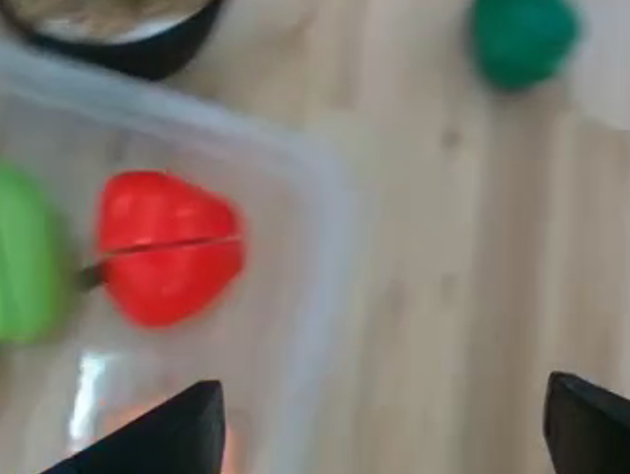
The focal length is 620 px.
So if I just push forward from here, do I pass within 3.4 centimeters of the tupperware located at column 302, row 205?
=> yes
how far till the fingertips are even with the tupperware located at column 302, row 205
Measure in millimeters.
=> About 190 millimeters.
